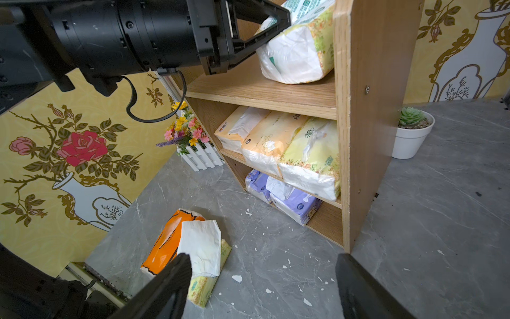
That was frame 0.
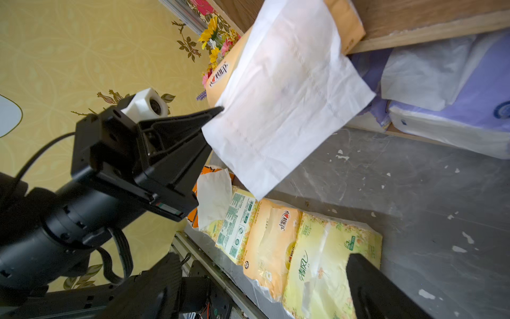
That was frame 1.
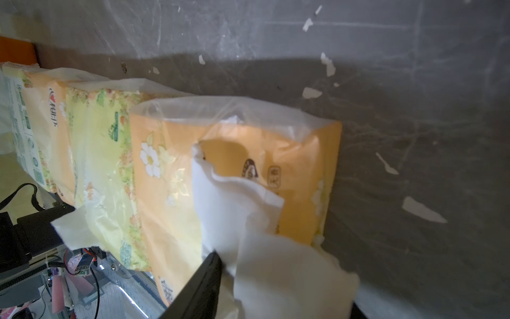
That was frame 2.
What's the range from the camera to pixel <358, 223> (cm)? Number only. 9
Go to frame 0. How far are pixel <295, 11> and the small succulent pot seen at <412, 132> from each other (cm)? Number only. 37
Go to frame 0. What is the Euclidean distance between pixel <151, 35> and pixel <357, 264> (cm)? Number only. 22
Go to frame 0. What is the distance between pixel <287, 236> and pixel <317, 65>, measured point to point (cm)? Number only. 36
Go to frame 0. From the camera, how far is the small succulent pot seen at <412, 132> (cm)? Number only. 40
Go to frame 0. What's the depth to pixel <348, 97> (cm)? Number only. 14
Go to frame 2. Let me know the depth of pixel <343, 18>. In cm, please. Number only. 8
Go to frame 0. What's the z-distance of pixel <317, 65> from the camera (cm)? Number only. 17
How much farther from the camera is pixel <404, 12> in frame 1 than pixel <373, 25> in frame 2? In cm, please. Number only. 5
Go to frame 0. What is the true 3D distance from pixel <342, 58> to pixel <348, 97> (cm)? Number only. 3
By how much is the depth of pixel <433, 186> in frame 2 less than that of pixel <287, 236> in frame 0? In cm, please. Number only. 35
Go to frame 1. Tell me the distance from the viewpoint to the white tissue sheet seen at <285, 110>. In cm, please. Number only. 14
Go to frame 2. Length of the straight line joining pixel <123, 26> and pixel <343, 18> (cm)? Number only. 19
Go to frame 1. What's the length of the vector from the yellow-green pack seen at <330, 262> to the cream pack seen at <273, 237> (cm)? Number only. 9
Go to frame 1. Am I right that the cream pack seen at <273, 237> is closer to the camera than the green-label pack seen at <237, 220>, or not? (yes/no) yes
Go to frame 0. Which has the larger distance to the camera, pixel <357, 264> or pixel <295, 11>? pixel <295, 11>
